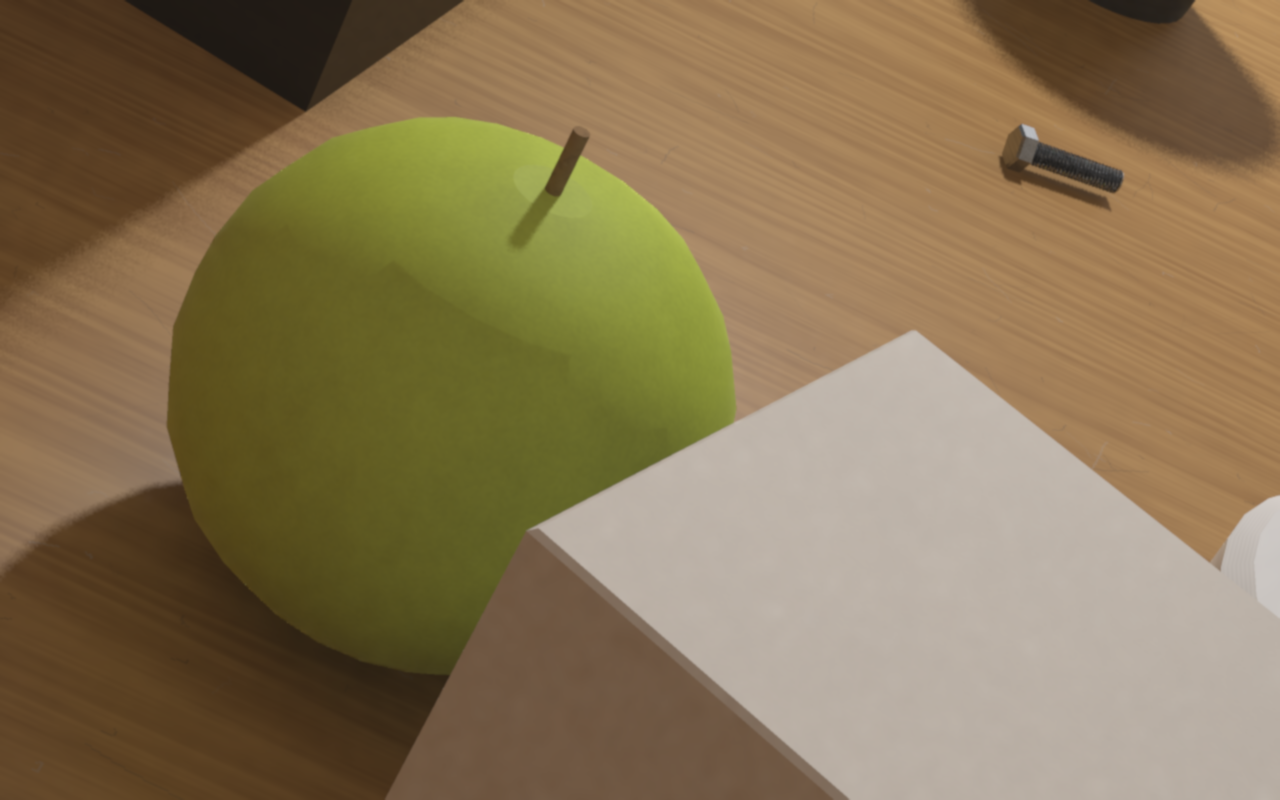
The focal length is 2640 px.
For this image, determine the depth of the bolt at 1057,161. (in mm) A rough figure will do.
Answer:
Approx. 613 millimeters.
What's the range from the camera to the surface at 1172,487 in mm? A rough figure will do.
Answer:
Approx. 529 millimeters.
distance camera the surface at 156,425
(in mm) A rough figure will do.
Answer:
Approx. 411 millimeters.
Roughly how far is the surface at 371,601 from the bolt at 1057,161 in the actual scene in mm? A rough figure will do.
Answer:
Approx. 302 millimeters.
